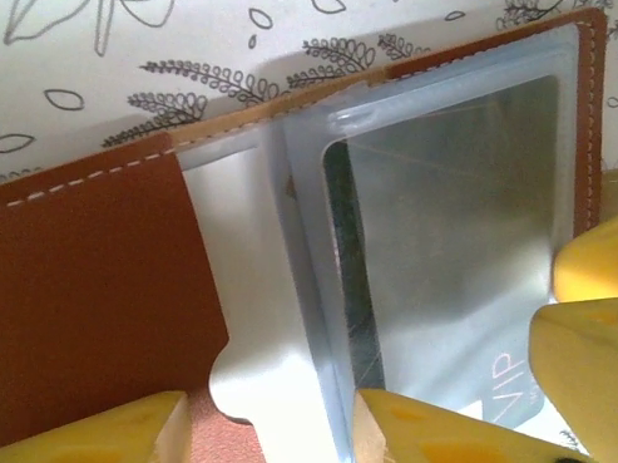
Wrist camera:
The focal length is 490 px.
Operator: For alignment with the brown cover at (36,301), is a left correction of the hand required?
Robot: yes
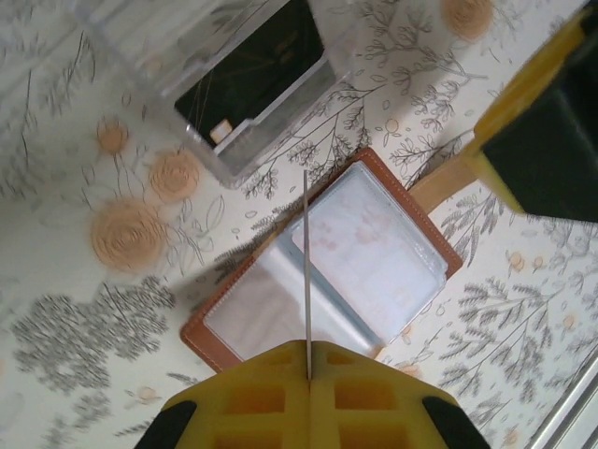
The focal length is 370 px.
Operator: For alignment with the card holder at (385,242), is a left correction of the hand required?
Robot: no
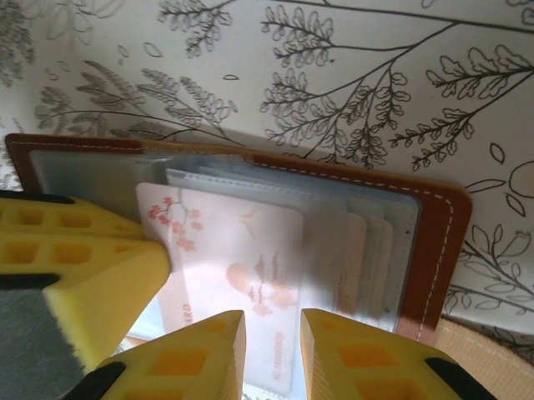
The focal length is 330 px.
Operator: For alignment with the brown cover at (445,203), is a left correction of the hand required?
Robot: no
